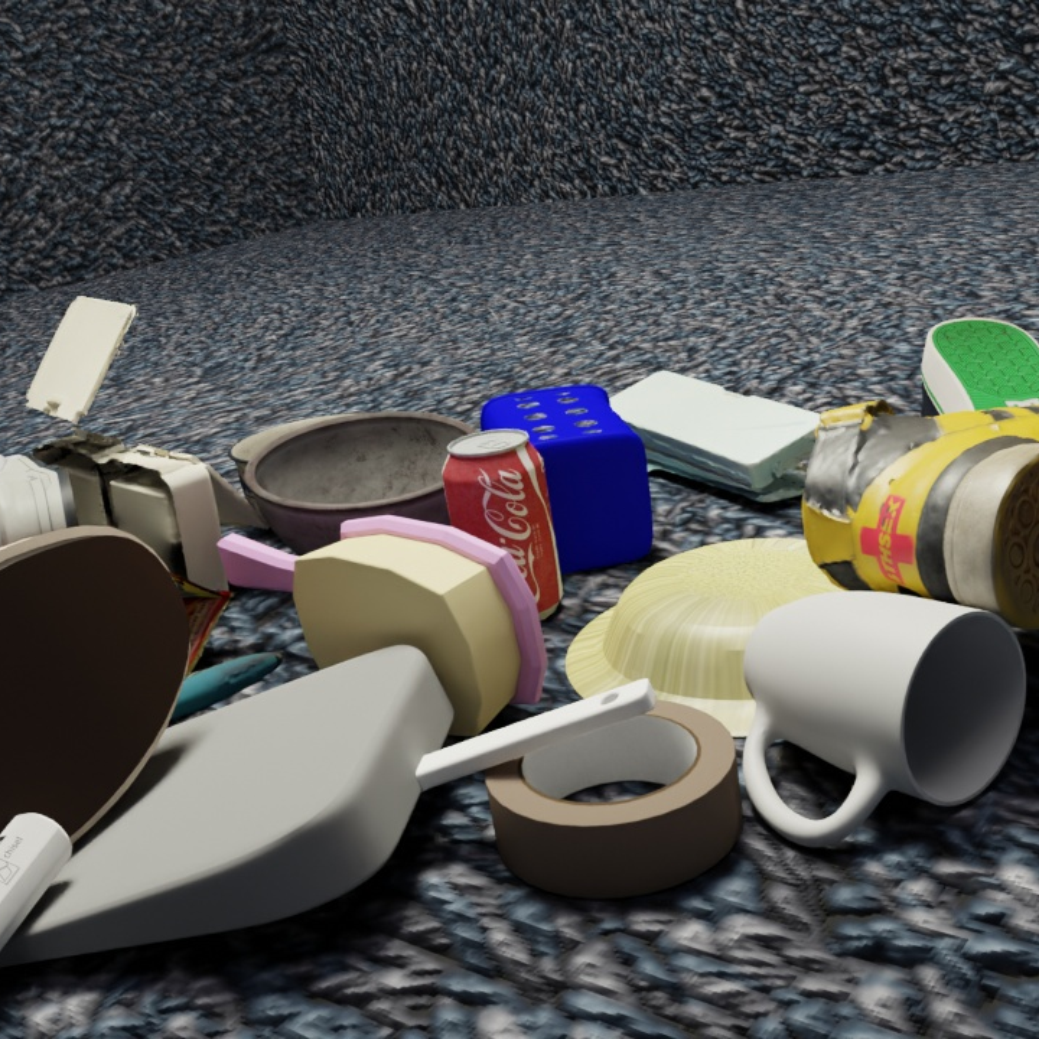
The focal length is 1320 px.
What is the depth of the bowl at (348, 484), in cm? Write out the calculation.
Edge pixels: (237, 475), (471, 429)
Physical span parallel to the image plane ≈ 14.7 cm
Span in the image = √((471 - 237)² + (475 - 429)²) = 238 px
Distance = focal length · physical span / span in the image = 1320 · 14.7 / 238 = 81.5 cm
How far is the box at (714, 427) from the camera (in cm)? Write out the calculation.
Edge pixels: (609, 400), (810, 457)
Physical span parallel to the image plane ≈ 13.9 cm
Span in the image = √((810 - 609)² + (457 - 400)²) = 209 px
Distance = focal length · physical span / span in the image = 1320 · 13.9 / 209 = 87.8 cm
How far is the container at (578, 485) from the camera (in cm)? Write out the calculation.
Edge pixels: (533, 389), (630, 563)
Physical span parallel to the image plane ≈ 12.0 cm
Span in the image = √((630 - 533)² + (563 - 389)²) = 199 px
Distance = focal length · physical span / span in the image = 1320 · 12.0 / 199 = 79.6 cm
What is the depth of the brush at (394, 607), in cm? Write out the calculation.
Edge pixels: (220, 538), (540, 696)
Physical span parallel to the image plane ≈ 17.3 cm
Span in the image = √((540 - 220)² + (696 - 538)²) = 357 px
Distance = focal length · physical span / span in the image = 1320 · 17.3 / 357 = 64.0 cm
